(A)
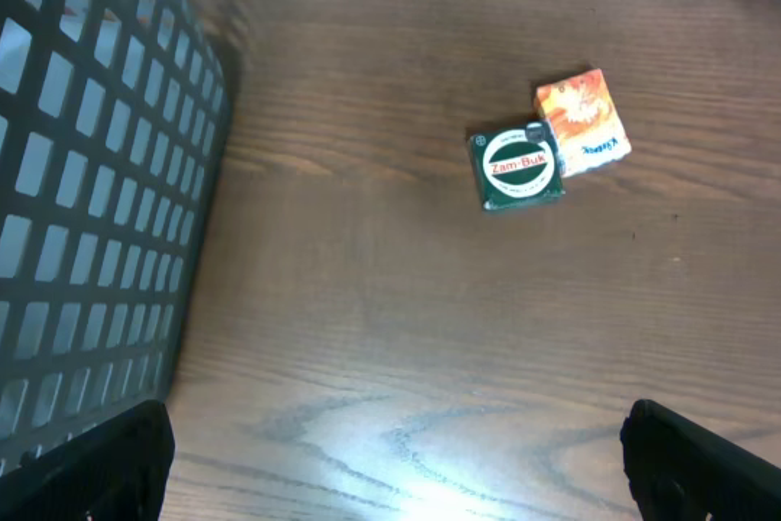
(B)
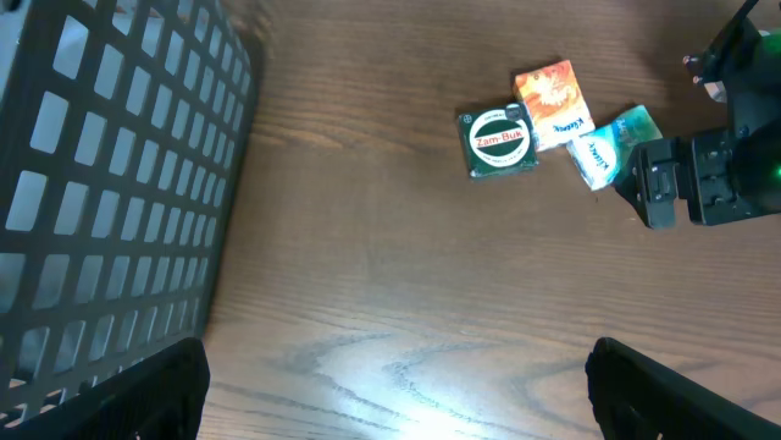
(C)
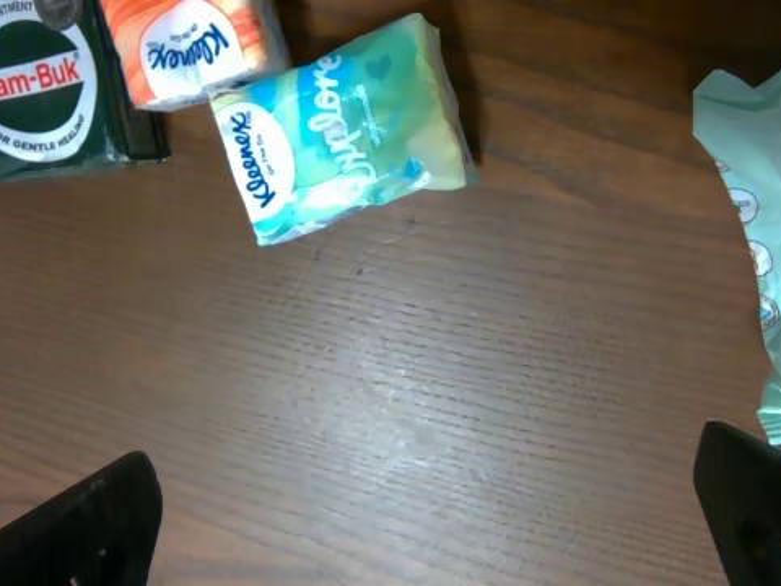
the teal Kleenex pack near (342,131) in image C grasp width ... 4.4 cm
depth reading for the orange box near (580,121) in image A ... 37.1 cm
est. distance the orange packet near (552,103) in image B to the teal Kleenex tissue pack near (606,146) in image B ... 6.3 cm
